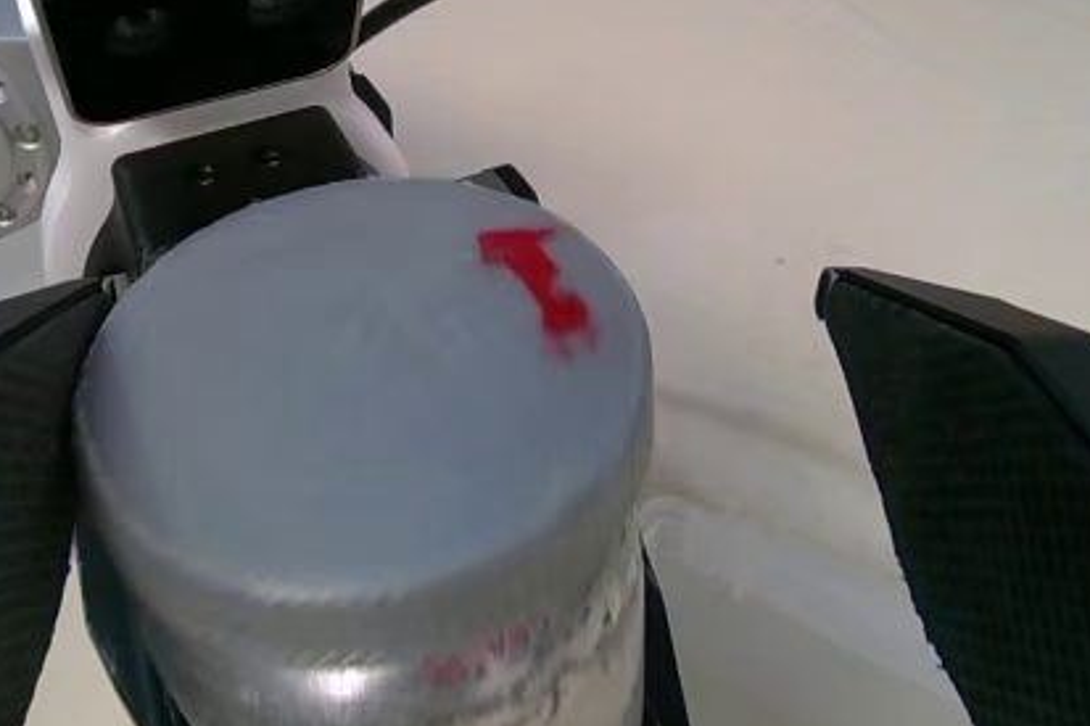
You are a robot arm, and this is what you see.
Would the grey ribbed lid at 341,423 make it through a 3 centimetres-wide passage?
No.
